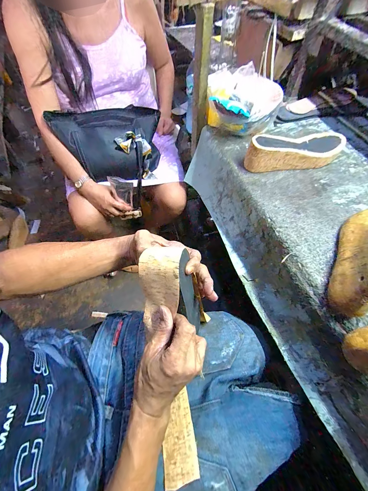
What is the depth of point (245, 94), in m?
0.46
